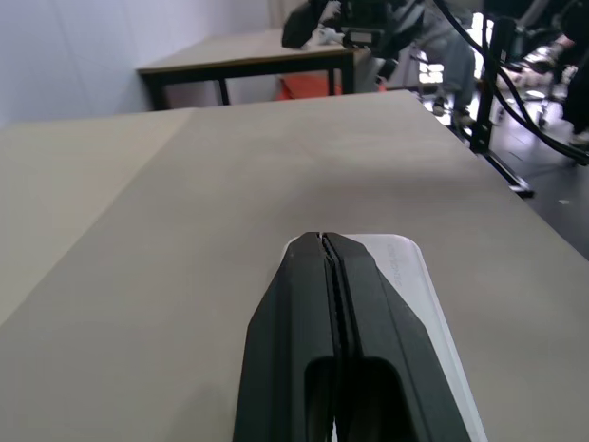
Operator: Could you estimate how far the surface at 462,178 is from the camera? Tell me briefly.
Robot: Roughly 14.4 inches.
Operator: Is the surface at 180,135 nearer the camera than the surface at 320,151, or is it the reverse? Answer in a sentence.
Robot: That's the surface at 320,151.
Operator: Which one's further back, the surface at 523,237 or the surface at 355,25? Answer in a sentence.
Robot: I think the surface at 355,25.
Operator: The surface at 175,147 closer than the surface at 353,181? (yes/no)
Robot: No.
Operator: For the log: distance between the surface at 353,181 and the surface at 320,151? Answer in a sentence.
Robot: I get 3.9 inches.
